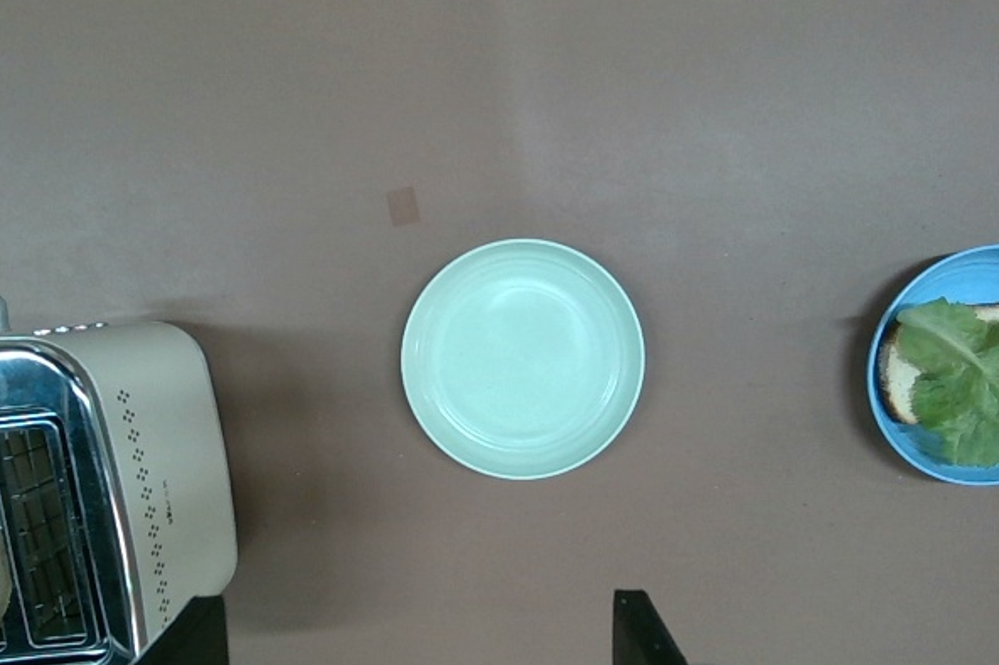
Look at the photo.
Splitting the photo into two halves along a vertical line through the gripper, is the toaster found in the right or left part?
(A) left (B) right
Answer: A
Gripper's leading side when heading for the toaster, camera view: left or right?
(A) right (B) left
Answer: B
